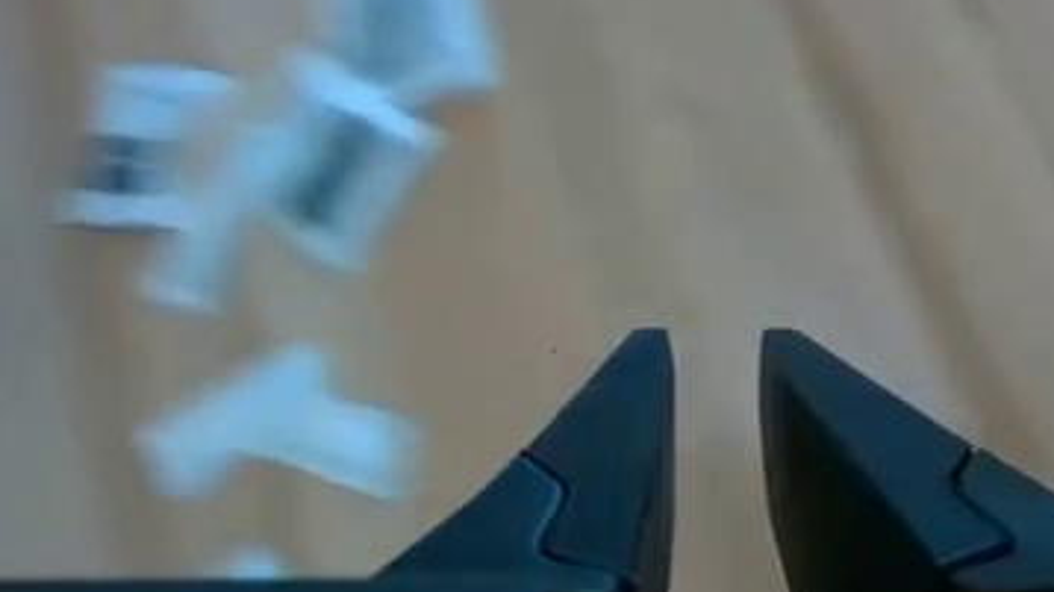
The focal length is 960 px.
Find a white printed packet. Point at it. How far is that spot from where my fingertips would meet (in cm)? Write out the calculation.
Where the fingertips would meet: at (740, 382), depth: about 10.9 cm
White printed packet: at (157, 101), depth: about 32.3 cm
Ahead = object depth - fingertip depth = 32.3 - 10.9 = 21.4 cm
Right of the fingertips: about -17.6 cm
Down from the fingertips: about -5.8 cm
Total distance = sqrt(ahead^2 + right^2 + down^2) = sqrt(21.4^2 + (-17.6)^2 + (-5.8)^2) = 28.3 cm
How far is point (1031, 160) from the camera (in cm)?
23.6
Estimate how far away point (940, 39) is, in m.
0.250
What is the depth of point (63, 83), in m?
0.341
